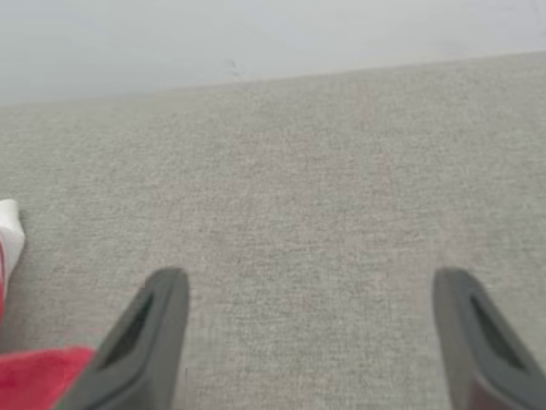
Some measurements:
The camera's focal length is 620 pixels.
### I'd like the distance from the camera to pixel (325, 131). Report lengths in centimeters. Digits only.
32.2

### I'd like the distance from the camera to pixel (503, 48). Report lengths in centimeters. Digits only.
53.6

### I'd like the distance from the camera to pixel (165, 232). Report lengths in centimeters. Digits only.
26.8

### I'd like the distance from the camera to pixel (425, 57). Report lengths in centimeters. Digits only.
54.7

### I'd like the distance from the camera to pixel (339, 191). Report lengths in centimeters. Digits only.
27.4

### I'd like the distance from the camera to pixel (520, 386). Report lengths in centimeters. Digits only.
7.5

